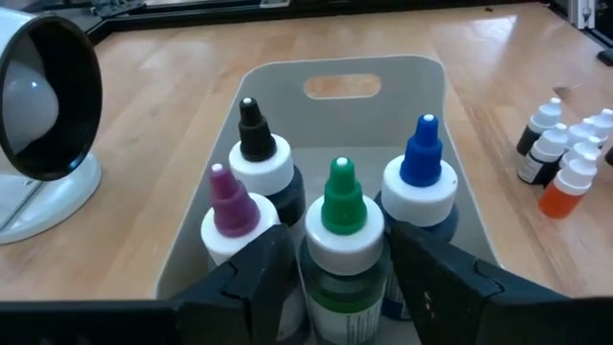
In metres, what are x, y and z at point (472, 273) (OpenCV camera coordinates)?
(0.036, 0.021, 0.067)

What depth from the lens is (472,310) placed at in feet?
0.203

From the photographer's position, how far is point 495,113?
0.975 ft

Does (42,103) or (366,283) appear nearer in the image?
(366,283)

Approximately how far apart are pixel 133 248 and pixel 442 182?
21.4cm

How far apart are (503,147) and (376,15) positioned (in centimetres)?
34.7

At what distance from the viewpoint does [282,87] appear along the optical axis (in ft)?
0.787

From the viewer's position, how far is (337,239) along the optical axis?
0.100 metres

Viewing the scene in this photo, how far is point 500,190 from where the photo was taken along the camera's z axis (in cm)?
23.2

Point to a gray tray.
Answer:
(345, 71)

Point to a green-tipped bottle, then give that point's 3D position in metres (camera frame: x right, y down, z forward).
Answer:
(342, 225), at (0.011, 0.016, 0.098)

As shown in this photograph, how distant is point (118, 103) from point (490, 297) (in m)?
0.438

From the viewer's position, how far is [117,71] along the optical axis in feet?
1.470

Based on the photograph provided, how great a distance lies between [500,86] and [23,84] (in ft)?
1.350

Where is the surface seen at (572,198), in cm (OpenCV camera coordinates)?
(16.8, 1.5, 19.6)

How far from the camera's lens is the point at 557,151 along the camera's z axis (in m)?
0.208

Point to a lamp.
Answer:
(48,96)

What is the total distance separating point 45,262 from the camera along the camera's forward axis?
0.223 m

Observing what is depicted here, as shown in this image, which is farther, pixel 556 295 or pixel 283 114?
pixel 283 114

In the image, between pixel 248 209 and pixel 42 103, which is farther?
pixel 42 103
